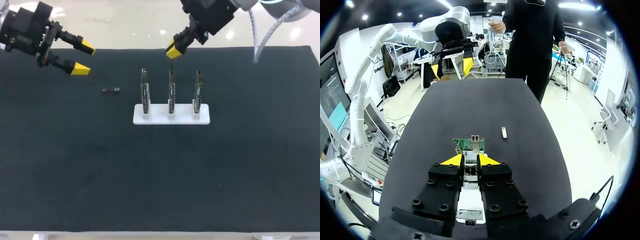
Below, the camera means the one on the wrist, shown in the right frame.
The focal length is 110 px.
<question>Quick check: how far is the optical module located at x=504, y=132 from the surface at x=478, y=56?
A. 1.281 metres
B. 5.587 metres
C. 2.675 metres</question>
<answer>C</answer>
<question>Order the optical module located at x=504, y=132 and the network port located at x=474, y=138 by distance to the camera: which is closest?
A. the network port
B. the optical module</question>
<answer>A</answer>
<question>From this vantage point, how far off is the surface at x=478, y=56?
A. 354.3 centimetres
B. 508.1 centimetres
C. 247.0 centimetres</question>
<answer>C</answer>
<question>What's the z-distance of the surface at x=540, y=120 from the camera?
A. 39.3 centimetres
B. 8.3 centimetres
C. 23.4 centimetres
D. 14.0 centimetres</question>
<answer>A</answer>
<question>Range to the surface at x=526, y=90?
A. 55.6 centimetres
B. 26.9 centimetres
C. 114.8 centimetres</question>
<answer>A</answer>
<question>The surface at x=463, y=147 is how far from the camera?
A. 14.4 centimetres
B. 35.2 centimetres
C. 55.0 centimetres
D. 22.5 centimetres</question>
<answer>D</answer>
